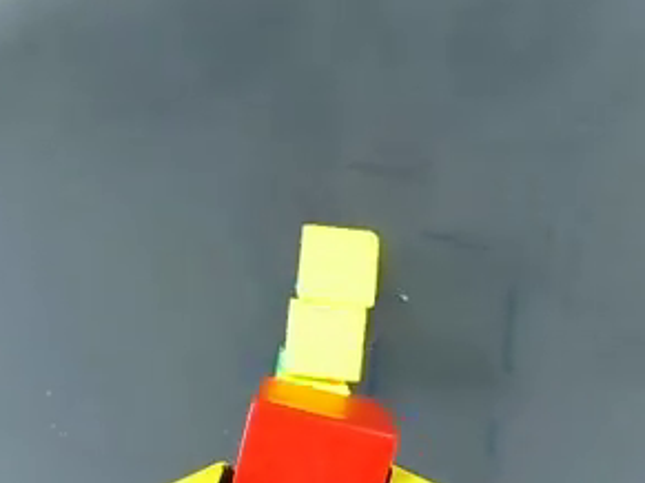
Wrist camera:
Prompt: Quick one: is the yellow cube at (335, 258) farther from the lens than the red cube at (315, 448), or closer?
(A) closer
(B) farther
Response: (B) farther

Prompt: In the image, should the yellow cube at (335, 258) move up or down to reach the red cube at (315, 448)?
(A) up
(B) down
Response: (B) down

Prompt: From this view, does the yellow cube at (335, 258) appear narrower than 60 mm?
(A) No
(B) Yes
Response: (B) Yes

